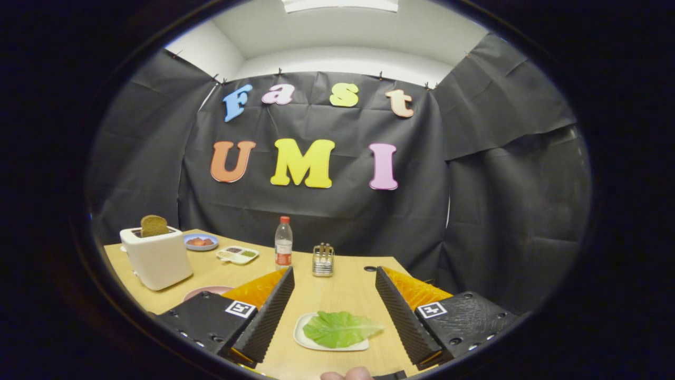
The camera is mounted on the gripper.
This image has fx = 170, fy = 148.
how far between the point at (441, 183) and the point at (378, 229)
I need it in m.

0.482

Need depth of the point at (235, 296) from the camera. I need it in m.

0.071

Could you work out the distance between the point at (454, 196) and the point at (225, 249)? I need it in m.

1.218

Distance of the point at (454, 196) from the lens? I need it in m.

0.828

Between the point at (297, 222) and the point at (332, 76), what's the distance? I need it in m.

1.165

Let me know the depth of the point at (225, 249). I need it in m.

0.570

Does the point at (378, 229) sit beyond the 0.6 metres mark from the camera?

yes

